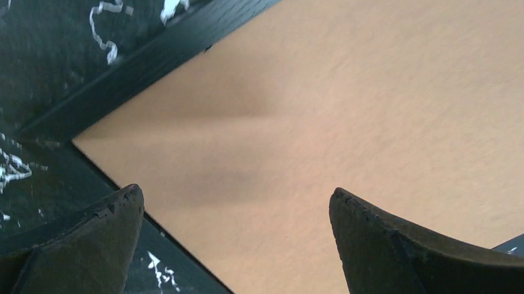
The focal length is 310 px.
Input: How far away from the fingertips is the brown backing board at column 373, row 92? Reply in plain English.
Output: Distance from the fingertips to the brown backing board: 0.114 m.
